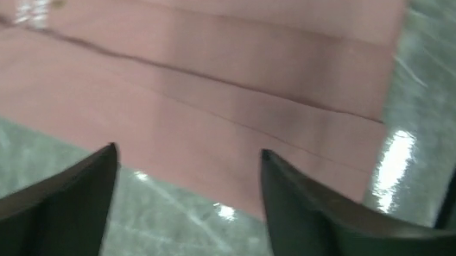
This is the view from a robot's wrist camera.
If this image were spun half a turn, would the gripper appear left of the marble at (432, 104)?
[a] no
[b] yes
a

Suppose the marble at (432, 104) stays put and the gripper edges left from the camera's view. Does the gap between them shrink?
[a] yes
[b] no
b

